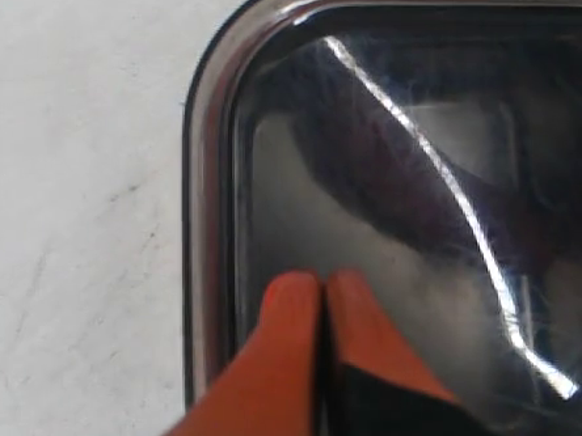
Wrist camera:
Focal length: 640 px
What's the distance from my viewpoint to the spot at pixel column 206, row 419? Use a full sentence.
Looking through the camera, the spot at pixel column 206, row 419 is about 2.9 inches away.

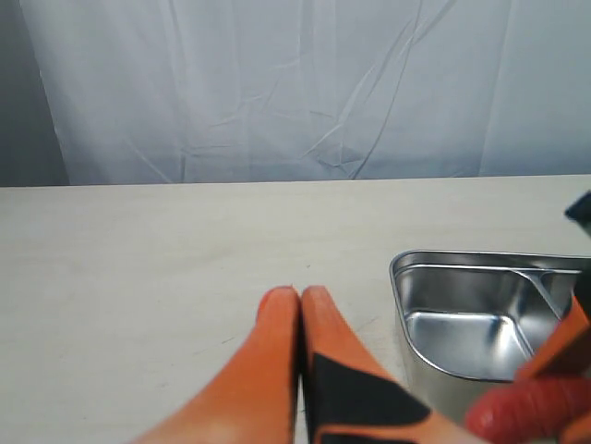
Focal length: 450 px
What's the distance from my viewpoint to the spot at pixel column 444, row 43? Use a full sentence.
Looking through the camera, the spot at pixel column 444, row 43 is about 27.6 inches away.

